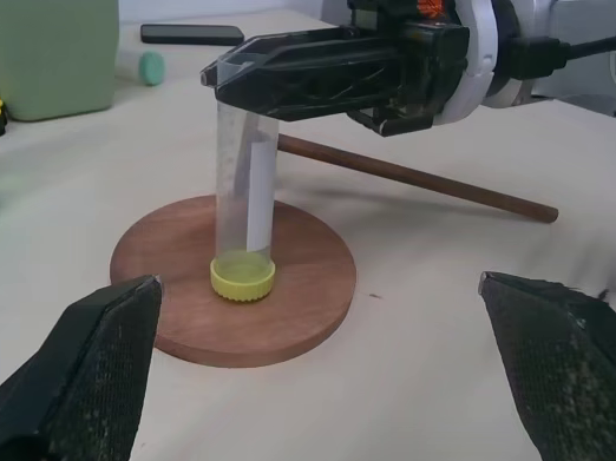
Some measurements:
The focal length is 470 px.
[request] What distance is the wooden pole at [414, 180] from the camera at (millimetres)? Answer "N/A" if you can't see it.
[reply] 342 millimetres
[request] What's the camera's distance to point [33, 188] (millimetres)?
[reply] 324 millimetres
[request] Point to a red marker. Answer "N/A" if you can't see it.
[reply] N/A
